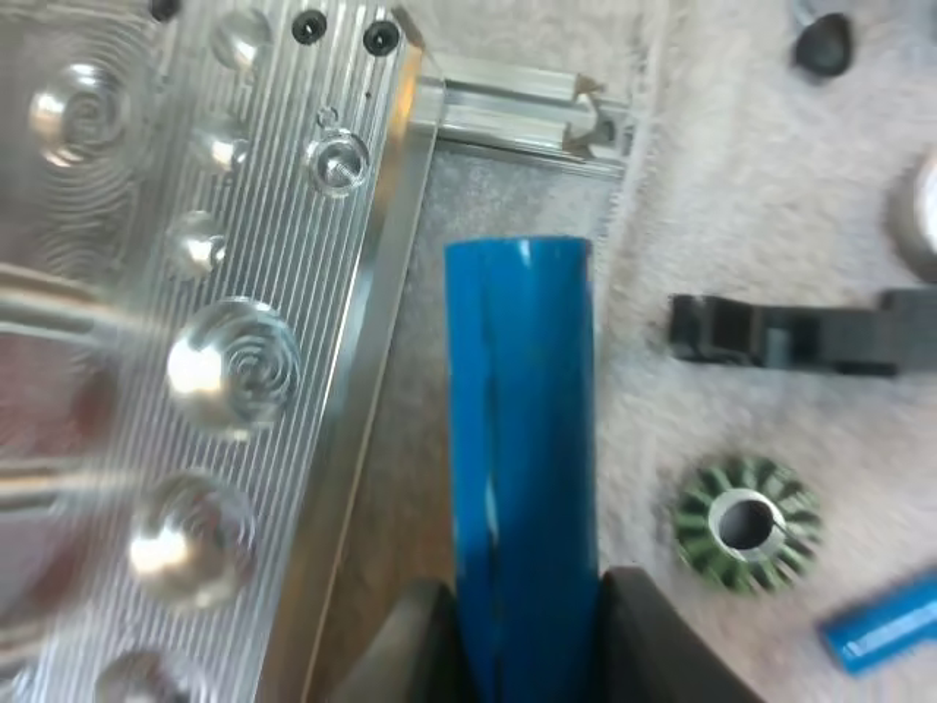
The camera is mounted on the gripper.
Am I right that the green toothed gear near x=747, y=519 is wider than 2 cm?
Yes.

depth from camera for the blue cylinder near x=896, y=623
From the lens, the blue cylinder near x=896, y=623 is about 26.9 cm away.

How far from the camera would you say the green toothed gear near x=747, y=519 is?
The green toothed gear near x=747, y=519 appears at a camera distance of 24.4 cm.

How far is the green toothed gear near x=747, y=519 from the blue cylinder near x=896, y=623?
distance from the green toothed gear near x=747, y=519 to the blue cylinder near x=896, y=623 is roughly 6.8 cm

